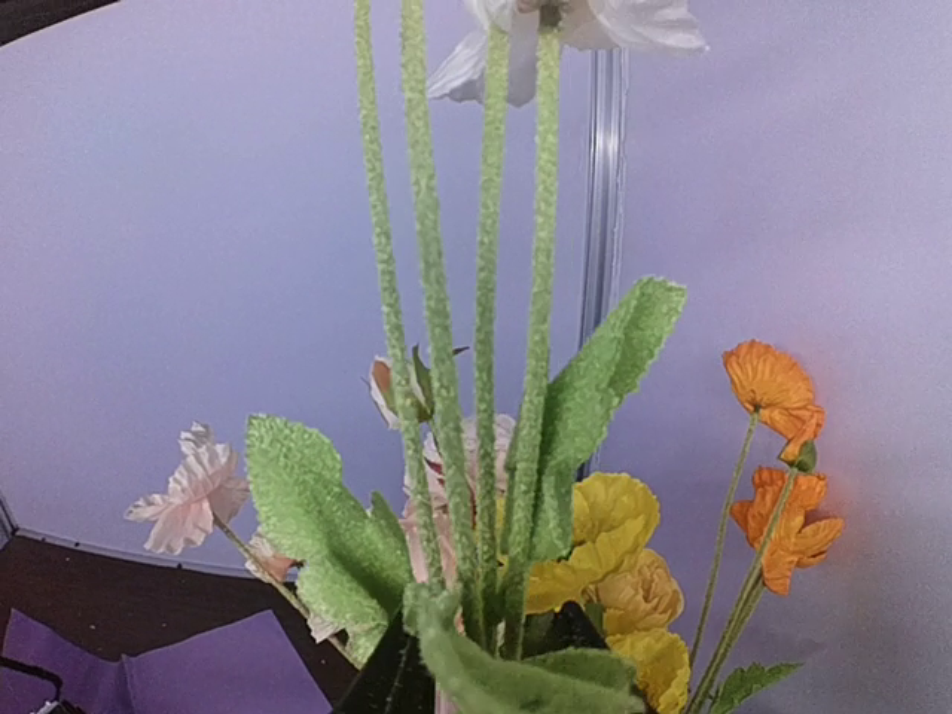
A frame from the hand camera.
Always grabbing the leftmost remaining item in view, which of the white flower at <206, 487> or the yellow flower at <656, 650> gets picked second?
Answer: the yellow flower
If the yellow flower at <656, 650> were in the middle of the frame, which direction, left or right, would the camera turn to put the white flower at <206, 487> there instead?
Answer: left
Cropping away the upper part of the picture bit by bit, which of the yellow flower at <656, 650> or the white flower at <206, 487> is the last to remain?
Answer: the yellow flower
